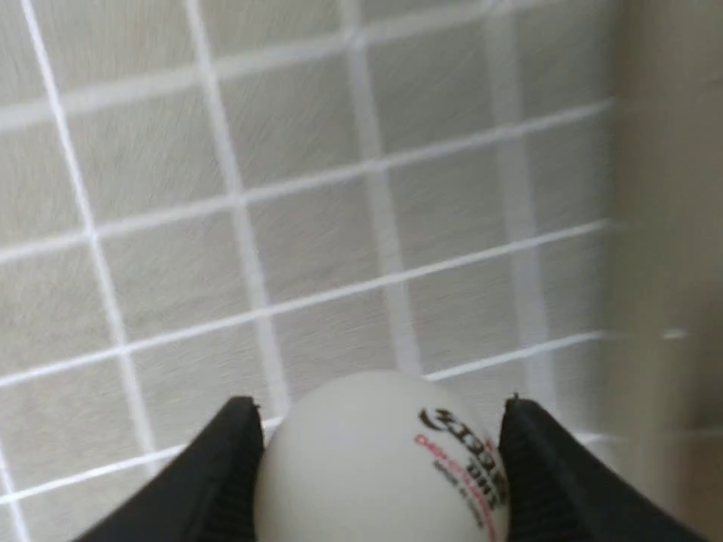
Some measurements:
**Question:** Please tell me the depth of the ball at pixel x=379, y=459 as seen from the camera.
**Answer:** Maybe 0.096 m.

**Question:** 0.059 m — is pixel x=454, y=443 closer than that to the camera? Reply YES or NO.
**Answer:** NO

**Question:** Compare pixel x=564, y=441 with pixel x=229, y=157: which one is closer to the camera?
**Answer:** Pixel x=564, y=441, by the look of it.

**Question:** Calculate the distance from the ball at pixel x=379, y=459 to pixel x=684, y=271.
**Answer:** Straight line: 0.215 m.

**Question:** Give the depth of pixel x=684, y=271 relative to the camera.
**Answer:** It's roughly 0.270 m from the lens.

